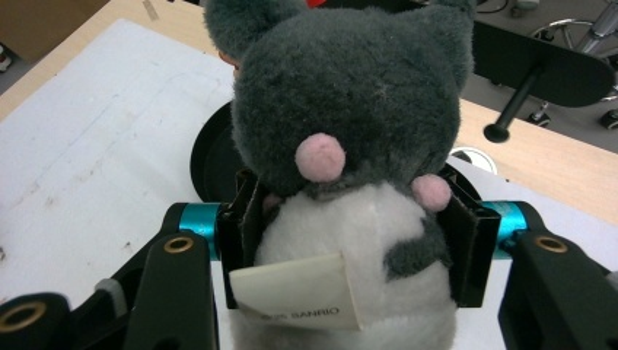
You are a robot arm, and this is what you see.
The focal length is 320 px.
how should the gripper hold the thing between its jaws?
Squeeze it gently around the body, since it's soft and will compress.
Need depth of point <446, 96> from the camera. I need it in millimetres. Return JSON.
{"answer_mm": 71}
How much further away from here is point <54, 34> than point <526, 59>? I need it in millimetres. Return JSON.
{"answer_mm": 906}
Am I right that point <32, 164> is closer to the camera than point <365, 283>, or not? Return JSON.
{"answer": false}
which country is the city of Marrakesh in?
Marrakesh is in Morocco.
What's the camera depth reading for the paper tag at <295, 296>? I need it in millimetres. Return JSON.
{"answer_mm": 62}
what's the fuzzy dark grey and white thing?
a stuffed animal
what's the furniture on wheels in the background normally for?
sitting on
